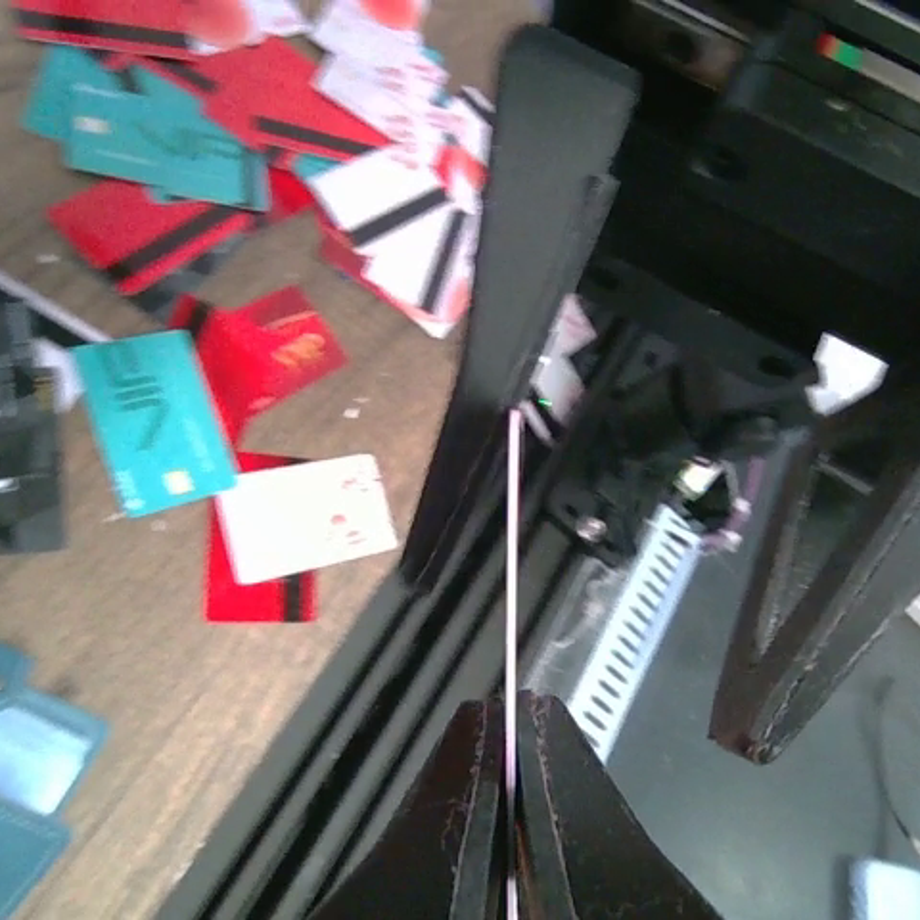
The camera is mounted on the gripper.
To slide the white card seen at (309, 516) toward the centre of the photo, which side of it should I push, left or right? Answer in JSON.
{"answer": "left"}
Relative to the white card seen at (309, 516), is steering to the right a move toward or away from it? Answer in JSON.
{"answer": "away from"}
